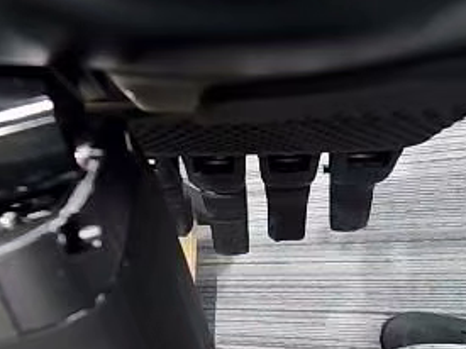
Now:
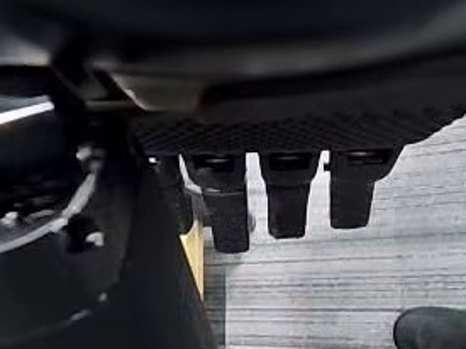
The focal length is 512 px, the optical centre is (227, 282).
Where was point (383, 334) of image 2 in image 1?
[371, 336]
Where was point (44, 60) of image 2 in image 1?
on the gripper
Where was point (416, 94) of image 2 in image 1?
on the gripper
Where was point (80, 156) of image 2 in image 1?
on the gripper
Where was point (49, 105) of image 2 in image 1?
on the gripper
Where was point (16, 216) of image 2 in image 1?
on the gripper
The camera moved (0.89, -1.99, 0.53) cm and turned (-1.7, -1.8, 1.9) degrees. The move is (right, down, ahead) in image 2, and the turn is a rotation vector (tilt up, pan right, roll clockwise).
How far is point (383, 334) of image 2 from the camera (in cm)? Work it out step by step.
Same point in image 1: (371, 336)
Lens distortion: small
Corrected for the turn = (371, 336) rotated by (1.7, 1.8, -1.9) degrees = (390, 316)
Parallax in y = 316 - 334 = -18 px
Pixels from centre = 316 - 282 = 34 px
Depth = (focal length · move down - pixels from centre · move ahead) / parallax = (512 · (-1.99) - 34 · 0.53) / (-18) = (-1018.88 - 18.02) / (-18) = -1036.9 / (-18) = 57.6 cm
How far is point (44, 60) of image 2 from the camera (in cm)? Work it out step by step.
Same point in image 1: it moves with the camera, so can't triangulate
Estimated depth ≈ 5.4 cm
